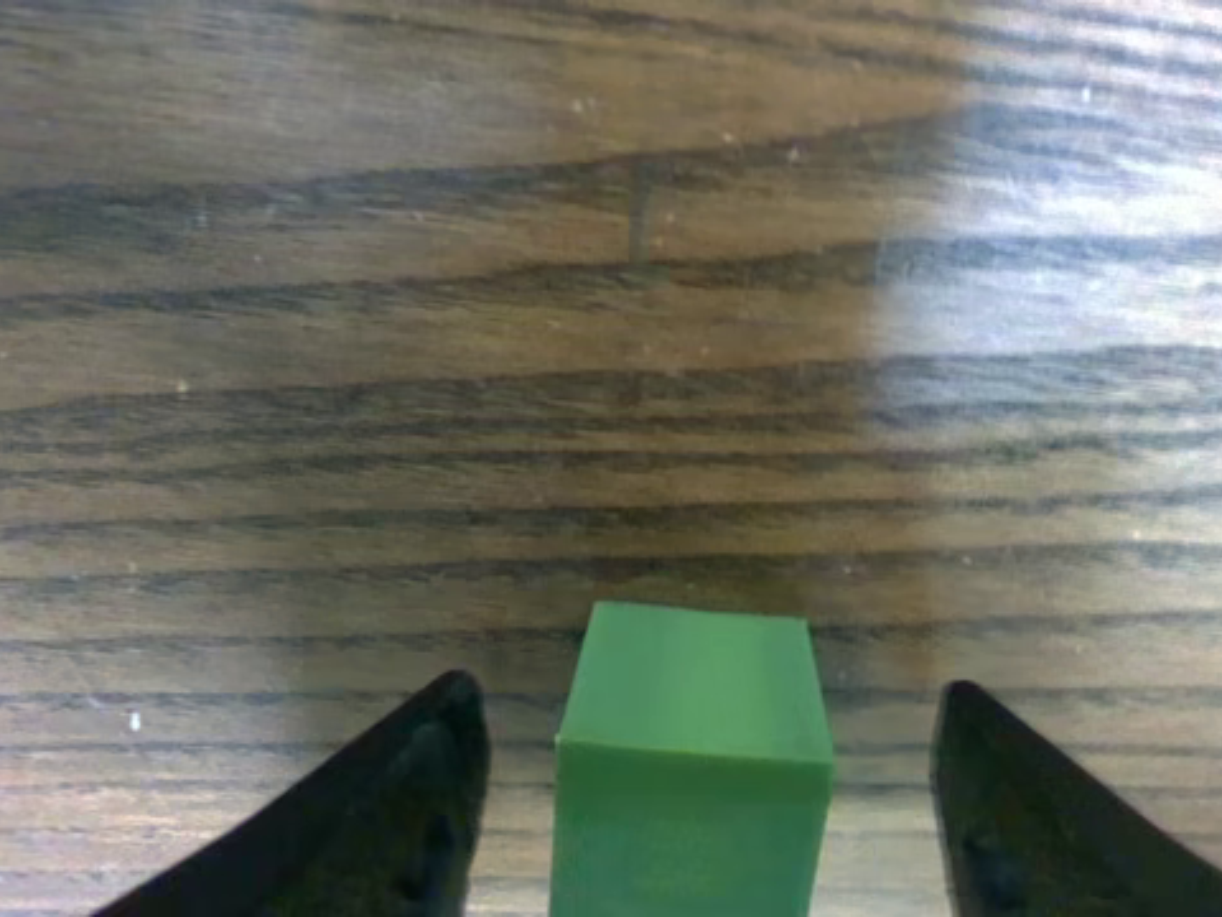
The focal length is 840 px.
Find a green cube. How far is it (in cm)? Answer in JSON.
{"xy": [696, 750], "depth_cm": 7.7}
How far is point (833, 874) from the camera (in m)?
0.067
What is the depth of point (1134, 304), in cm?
8.9
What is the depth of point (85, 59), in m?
0.081
